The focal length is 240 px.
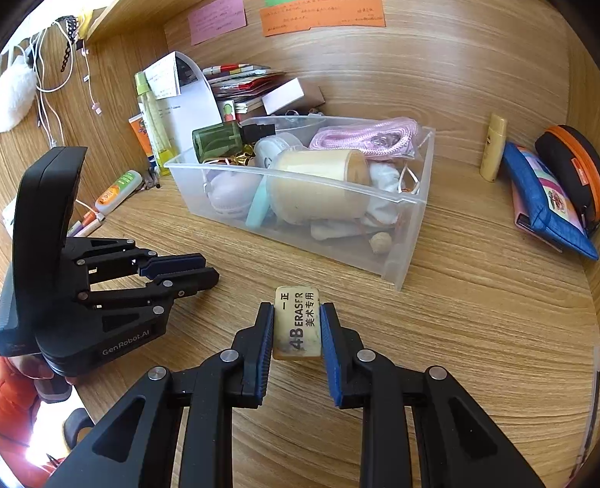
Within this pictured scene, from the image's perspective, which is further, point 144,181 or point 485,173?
point 144,181

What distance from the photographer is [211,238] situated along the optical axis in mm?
236

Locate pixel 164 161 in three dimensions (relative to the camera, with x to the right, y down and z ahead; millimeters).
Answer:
(-258, -159, 382)

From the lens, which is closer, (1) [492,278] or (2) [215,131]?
(1) [492,278]

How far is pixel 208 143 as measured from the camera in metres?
0.23

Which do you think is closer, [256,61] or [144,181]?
[256,61]

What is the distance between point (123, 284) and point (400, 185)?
0.28m

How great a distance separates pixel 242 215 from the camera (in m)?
0.22

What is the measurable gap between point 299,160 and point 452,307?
0.16m

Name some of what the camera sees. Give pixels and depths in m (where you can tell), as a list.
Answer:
- cream eraser [297,324]: 0.115 m
- bin [414,200]: 0.114 m
- blue pouch [545,200]
- black-and-orange case [575,166]

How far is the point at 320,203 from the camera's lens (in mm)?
154

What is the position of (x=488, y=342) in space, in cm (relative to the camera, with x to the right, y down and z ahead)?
(13.5, 6.8, 11.8)

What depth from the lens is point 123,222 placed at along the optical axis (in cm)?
29.9

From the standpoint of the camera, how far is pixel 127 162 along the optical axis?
387 millimetres

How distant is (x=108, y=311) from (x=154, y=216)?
0.750 feet

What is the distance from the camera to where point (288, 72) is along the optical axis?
339 mm

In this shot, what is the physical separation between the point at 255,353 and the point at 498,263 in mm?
221

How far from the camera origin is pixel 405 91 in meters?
0.28
